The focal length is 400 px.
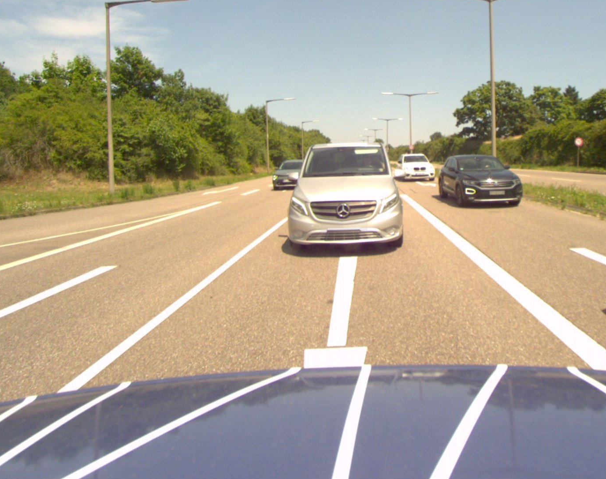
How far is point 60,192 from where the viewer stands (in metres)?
22.8

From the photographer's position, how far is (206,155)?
34787mm

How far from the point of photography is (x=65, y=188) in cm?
2331

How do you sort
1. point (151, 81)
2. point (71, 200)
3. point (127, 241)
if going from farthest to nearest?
point (151, 81), point (71, 200), point (127, 241)

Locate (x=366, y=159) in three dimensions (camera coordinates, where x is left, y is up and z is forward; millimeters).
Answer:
(-1247, 1518, 7460)

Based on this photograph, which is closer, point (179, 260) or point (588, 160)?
point (179, 260)

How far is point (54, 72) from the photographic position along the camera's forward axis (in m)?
30.1

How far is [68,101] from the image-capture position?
2484 cm

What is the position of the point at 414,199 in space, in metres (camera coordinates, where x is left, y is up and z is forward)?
(-4.32, 1.51, 14.85)

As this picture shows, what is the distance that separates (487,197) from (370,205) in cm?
622

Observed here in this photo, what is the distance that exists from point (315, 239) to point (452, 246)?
8.75 feet

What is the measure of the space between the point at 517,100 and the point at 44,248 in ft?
213

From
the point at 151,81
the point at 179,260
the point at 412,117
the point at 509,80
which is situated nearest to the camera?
the point at 179,260

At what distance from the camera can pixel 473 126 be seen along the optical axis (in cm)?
6338

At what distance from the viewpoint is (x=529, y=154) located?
41.2 metres

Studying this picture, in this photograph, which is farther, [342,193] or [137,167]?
[137,167]

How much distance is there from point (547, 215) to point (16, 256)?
1186cm

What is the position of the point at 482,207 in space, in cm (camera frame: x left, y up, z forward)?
(-567, 96, 1183)

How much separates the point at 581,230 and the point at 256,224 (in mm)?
7768

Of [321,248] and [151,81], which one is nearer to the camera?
[321,248]

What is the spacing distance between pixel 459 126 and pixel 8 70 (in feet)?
207

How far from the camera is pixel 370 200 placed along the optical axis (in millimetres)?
6146

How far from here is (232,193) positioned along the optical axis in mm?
21726
